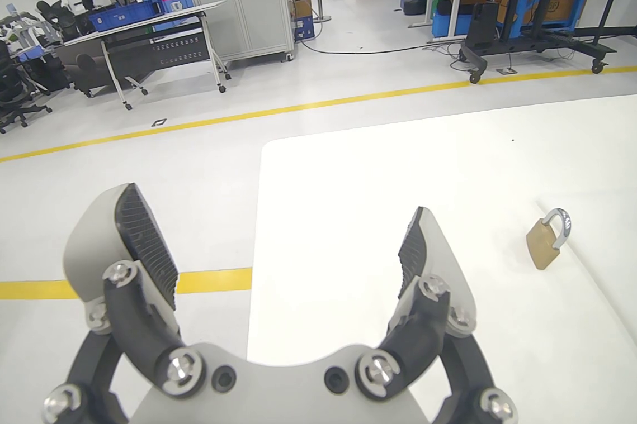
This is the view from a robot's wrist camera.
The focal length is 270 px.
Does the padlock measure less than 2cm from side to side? nope
